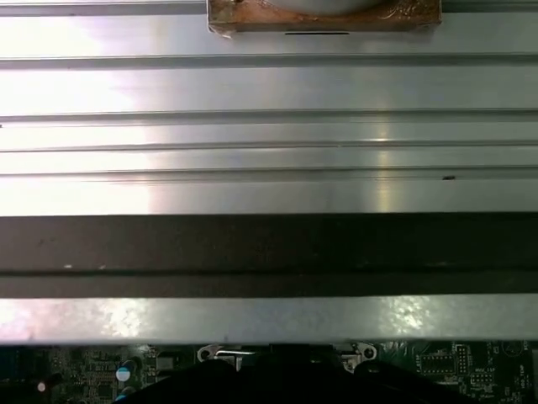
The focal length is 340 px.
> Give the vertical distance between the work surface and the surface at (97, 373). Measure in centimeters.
The surface at (97, 373) is 3.8 centimetres above the work surface.
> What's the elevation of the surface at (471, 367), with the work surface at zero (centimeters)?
The surface at (471, 367) is 3.9 centimetres above the work surface.
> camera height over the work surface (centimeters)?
The camera is 23.0 centimetres above the work surface.
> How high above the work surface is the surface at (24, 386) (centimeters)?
Relative to the work surface, the height of the surface at (24, 386) is 4.2 centimetres.
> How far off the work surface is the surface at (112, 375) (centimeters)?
Measured up from the work surface, the surface at (112, 375) is at 3.9 centimetres.
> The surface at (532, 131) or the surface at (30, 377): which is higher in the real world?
Of the surface at (532, 131) and the surface at (30, 377), the surface at (30, 377) is higher.
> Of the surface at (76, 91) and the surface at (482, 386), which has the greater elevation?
Of the surface at (76, 91) and the surface at (482, 386), the surface at (482, 386) is higher.
